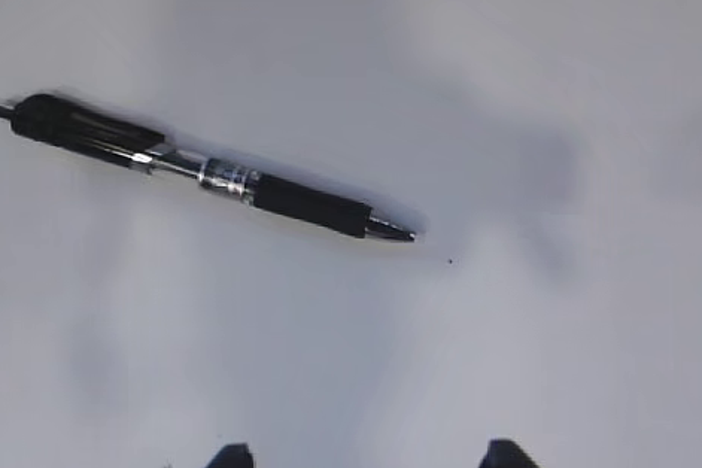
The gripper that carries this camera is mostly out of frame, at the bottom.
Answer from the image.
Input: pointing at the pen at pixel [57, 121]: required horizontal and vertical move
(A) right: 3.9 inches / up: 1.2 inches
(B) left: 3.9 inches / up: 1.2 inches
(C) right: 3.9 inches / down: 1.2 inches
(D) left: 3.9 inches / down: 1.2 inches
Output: (B) left: 3.9 inches / up: 1.2 inches
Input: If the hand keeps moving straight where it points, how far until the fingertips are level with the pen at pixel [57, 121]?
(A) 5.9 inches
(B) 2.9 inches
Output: (A) 5.9 inches
